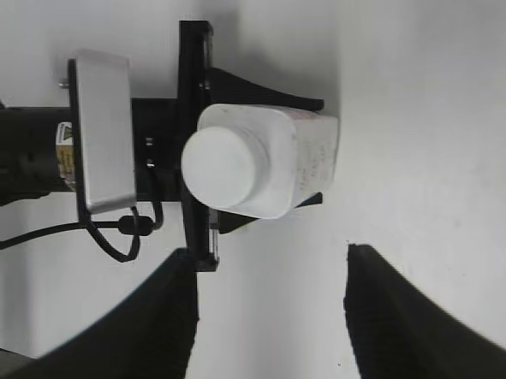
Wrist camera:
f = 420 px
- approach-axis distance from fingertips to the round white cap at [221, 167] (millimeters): 82
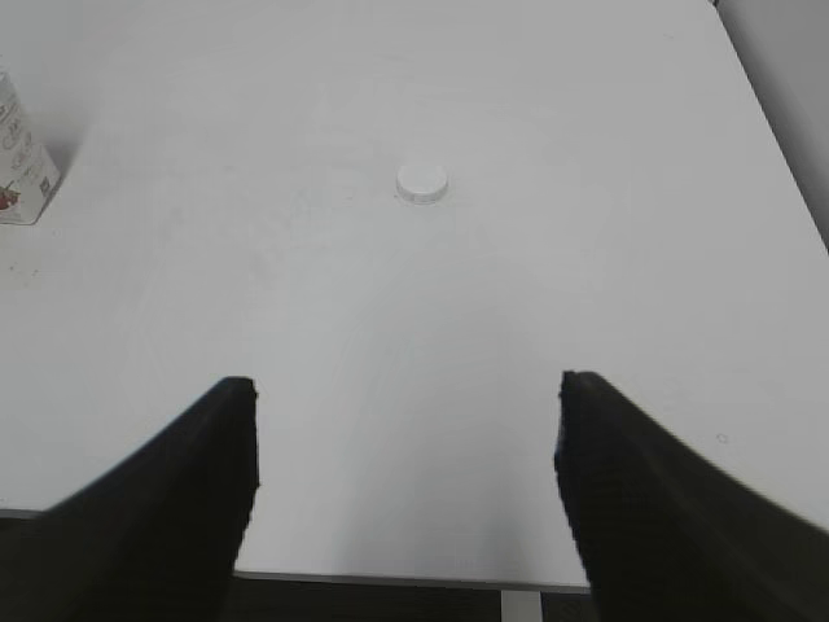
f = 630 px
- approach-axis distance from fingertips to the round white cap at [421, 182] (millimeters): 349
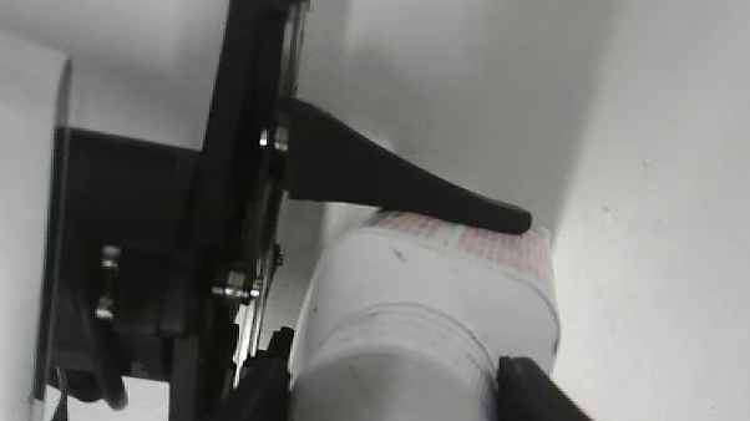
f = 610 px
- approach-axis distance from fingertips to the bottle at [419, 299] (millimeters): 21
